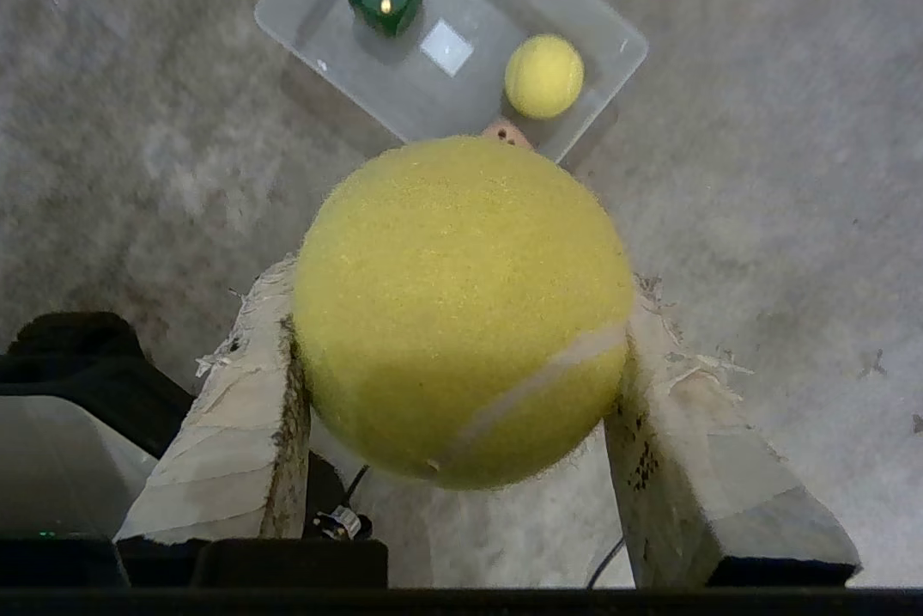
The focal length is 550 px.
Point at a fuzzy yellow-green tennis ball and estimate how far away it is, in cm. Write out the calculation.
Location: (545, 71)
Edge pixels: (516, 49), (570, 104)
Span in the image = √((570 - 516)² + (104 - 49)²) = 77 px
Physical span ≈ 6.5 cm
Distance from the camera = focal length · physical span / span in the image = 550 · 6.5 / 77 = 46.4 cm
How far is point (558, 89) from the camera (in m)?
0.45
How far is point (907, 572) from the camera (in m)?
0.61
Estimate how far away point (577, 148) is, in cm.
51.7
